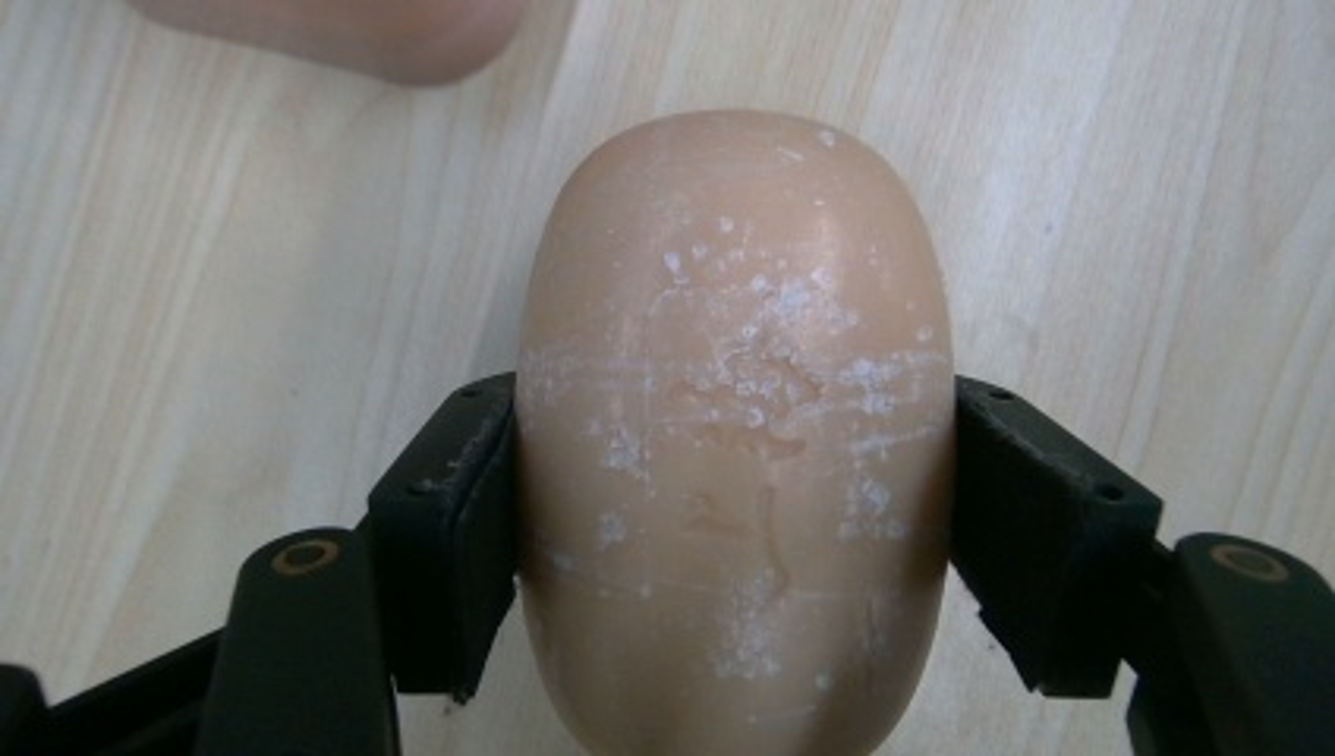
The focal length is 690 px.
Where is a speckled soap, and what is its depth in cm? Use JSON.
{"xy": [738, 442], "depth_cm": 7.2}
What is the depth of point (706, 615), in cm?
7.2
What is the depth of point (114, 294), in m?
0.134
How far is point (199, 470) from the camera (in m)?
0.134
